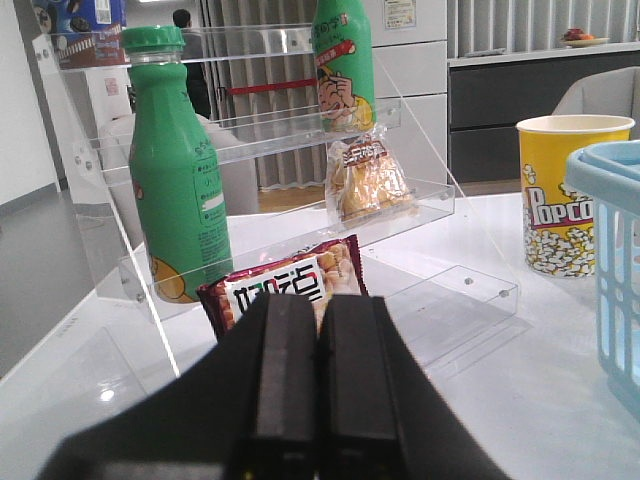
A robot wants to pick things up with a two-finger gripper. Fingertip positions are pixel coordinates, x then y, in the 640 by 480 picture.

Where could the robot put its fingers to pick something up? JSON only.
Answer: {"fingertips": [[486, 303], [529, 305]]}

